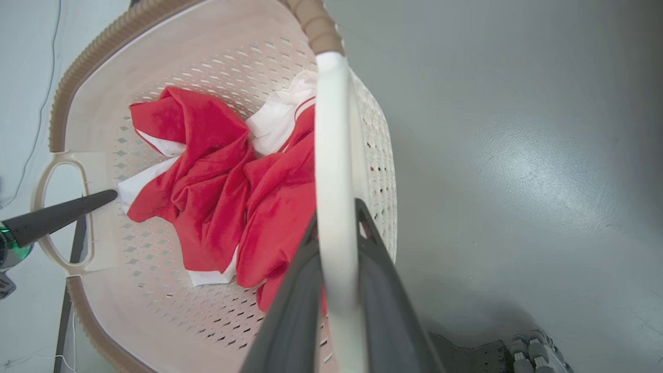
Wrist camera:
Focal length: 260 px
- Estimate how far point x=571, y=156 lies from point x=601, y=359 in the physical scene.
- About 0.273 m
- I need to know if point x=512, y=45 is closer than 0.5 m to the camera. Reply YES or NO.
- YES
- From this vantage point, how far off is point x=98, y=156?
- About 0.228 m
